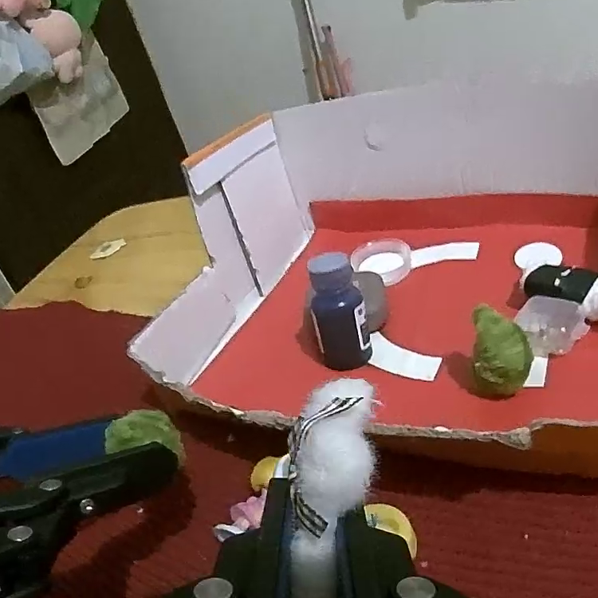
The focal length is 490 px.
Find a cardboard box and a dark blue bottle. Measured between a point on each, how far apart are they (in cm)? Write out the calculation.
Cardboard box: pixel (584, 151), depth: about 25.9 cm
Dark blue bottle: pixel (336, 306), depth: about 24.1 cm
Gap across the image: about 19.7 cm
Depth gap = 25.9 - 24.1 = 1.8 cm
Distance = sqrt(gap across the image^2 + depth gap^2) = sqrt(19.7^2 + 1.8^2) = 19.8 cm
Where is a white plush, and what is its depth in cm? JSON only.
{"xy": [336, 454], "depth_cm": 10.3}
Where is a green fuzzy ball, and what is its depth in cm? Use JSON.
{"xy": [501, 353], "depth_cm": 20.0}
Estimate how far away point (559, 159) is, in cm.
27.1
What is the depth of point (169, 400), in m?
0.265
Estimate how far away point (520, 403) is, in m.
0.209
